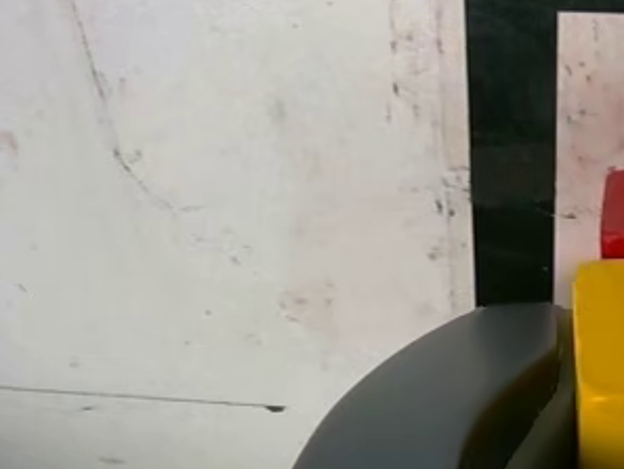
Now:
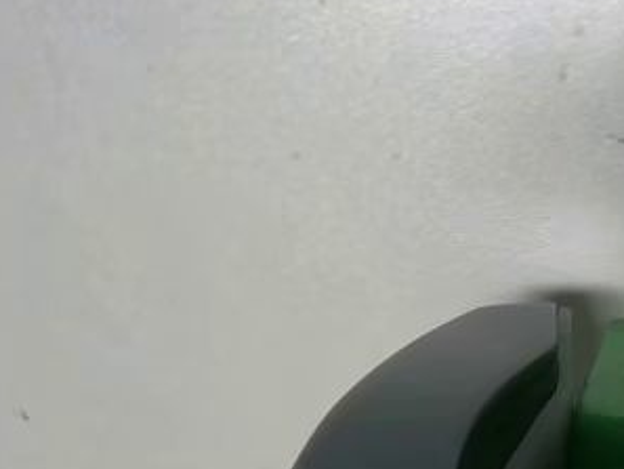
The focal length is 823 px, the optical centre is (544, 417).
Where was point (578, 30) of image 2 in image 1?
out of view
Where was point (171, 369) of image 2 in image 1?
out of view
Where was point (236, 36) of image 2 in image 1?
out of view
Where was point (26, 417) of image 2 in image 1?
out of view
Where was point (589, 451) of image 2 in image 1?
moved
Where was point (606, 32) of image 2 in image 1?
out of view
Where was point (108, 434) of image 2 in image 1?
out of view
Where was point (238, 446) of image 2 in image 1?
out of view
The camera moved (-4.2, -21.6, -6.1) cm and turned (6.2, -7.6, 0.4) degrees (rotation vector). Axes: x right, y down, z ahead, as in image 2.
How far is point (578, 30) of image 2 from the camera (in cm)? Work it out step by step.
In image 1: out of view, so can't triangulate
Depth by eye ≈ 12.5 cm
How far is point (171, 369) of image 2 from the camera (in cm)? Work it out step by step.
In image 1: out of view, so can't triangulate
Depth by eye ≈ 17.0 cm
